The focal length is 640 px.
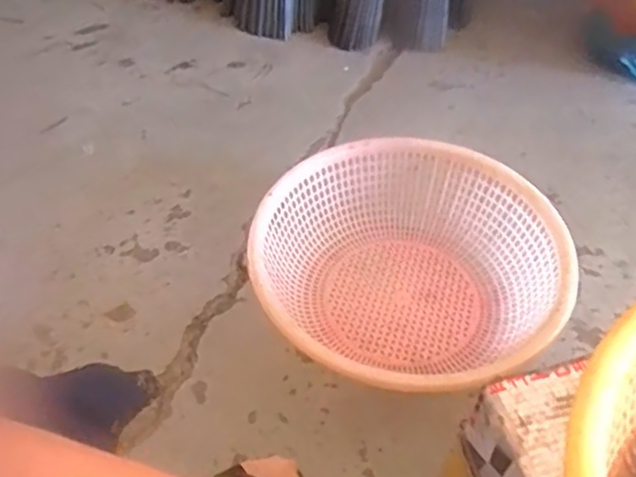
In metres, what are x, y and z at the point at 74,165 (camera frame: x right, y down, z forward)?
(-0.416, -0.125, 1.094)

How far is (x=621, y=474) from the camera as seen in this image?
1.394 ft

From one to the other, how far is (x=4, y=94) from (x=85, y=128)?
17.6 centimetres

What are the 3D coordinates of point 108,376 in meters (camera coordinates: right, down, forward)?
(-0.125, 0.083, 0.384)

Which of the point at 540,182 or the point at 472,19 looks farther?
the point at 472,19

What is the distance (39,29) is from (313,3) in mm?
573

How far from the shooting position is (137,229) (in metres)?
0.998

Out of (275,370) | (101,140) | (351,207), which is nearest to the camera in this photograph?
(275,370)

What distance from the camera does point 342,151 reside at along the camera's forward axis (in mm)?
940

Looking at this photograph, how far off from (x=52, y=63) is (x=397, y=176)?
740 mm

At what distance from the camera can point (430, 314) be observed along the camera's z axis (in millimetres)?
891

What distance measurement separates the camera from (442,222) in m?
0.978

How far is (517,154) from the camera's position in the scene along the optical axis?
1115 millimetres

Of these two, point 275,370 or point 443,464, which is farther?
point 275,370

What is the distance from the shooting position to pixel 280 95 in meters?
1.221

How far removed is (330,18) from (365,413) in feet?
2.852

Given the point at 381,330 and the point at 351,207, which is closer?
the point at 381,330

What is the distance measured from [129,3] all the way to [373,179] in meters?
0.819

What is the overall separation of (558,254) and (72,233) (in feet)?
2.324

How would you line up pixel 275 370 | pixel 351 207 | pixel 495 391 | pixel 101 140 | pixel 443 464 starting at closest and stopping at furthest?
pixel 495 391 < pixel 443 464 < pixel 275 370 < pixel 351 207 < pixel 101 140

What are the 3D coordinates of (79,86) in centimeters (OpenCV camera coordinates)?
(-44.7, -28.5, 120.5)

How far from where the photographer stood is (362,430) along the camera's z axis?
79.1 centimetres

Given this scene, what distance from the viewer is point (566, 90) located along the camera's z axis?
1.237 meters
